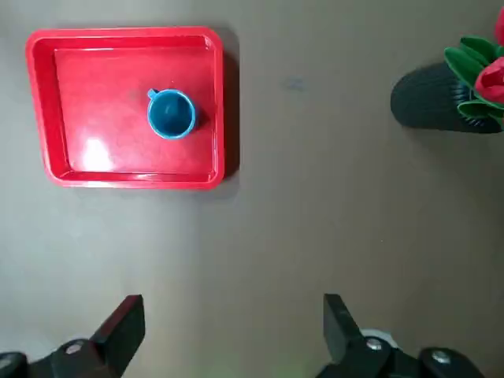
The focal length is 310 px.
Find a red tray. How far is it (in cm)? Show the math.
Position in the image: (93, 75)
Opposite edges: (35, 110), (223, 107)
Size in the image = sqrt((223 - 35)^2 + (110 - 107)^2) = 188 px
Actual size ≈ 32.9 cm
Distance from the camera = focal length * actual size / size in the image = 310 * 32.9 / 188 = 54.2 cm
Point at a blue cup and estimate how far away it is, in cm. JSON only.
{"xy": [170, 110], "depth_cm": 52.3}
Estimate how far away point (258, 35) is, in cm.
50.0
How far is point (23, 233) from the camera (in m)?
0.62
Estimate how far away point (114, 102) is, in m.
0.54
